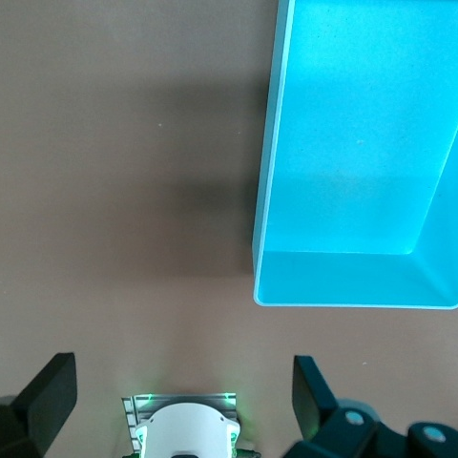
Up or down, and how much, to bring the fingers in line with the turquoise bin @ (386, 185) in the wrist camera picture, in centimetres? Just the number. Use signs: + is down. -8.1
What is the projected distance from the fingertips to the turquoise bin @ (386, 185) along the approach direction, in centimetres? Just the number. 29.4
Is the turquoise bin @ (386, 185) positioned to the left or right of the gripper in this frame? right
